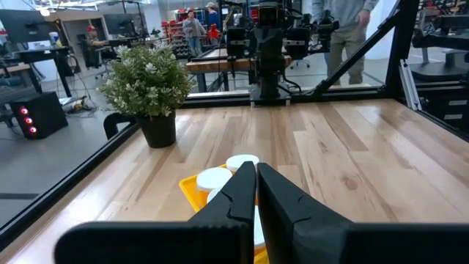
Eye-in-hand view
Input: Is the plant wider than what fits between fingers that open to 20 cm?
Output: No
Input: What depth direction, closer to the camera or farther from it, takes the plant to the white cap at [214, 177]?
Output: Closer
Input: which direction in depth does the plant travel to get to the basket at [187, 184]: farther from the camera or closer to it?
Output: Closer
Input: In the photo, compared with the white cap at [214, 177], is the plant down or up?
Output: Up
